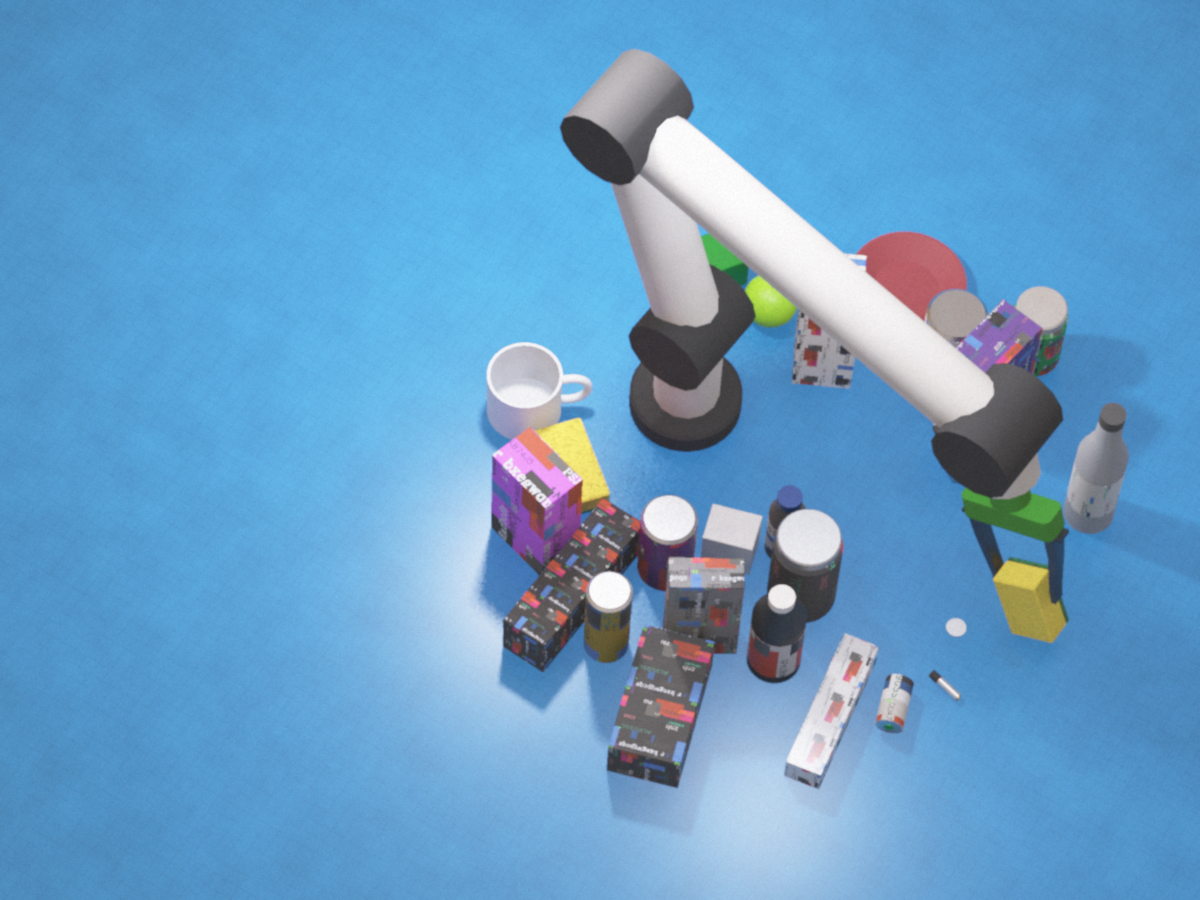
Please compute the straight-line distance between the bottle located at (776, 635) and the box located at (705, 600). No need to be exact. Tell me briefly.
roughly 0.1 metres
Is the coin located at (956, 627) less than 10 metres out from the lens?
yes
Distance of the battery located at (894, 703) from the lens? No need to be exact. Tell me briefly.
Maybe 5.1 metres.
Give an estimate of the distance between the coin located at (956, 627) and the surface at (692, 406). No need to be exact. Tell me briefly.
About 0.4 metres apart.
